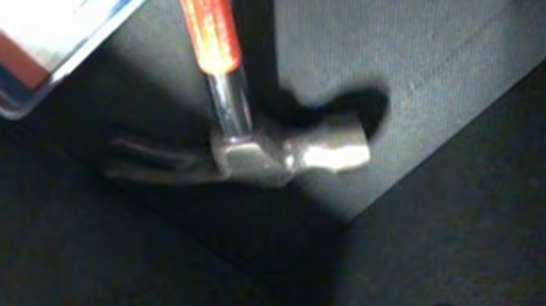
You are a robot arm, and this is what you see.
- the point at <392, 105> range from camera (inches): 6.2
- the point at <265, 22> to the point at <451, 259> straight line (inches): 2.8
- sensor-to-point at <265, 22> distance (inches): 5.7
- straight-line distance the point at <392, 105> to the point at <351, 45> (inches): 0.8
